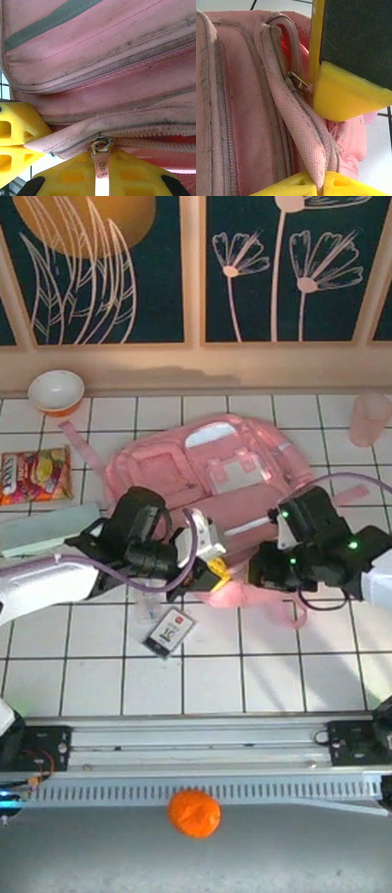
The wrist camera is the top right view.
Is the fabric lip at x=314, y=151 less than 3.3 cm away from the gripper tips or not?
yes
